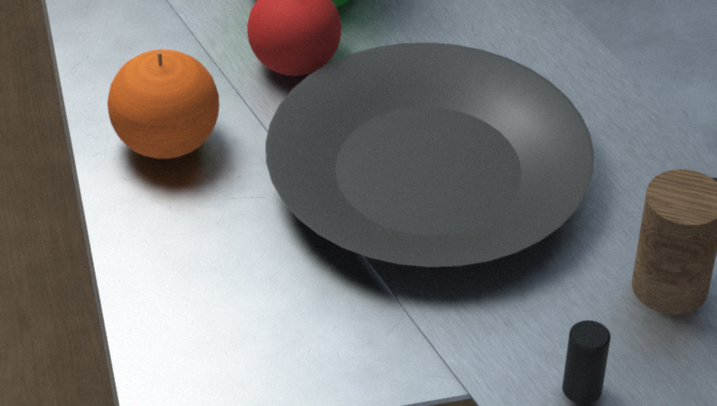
* **the plate seen at 429,154 distance from the cylinder seen at 676,242:** 0.2 meters.
* **nearest to cam (the cylinder seen at 676,242|the spot at 240,106):** The cylinder seen at 676,242.
* **measured depth of the spot at 377,83:** 1.3 meters.
* **point-to-point distance the spot at 254,269–the spot at 654,139:** 0.3 meters.
* **the plate seen at 429,154 z-depth:** 1.3 meters.
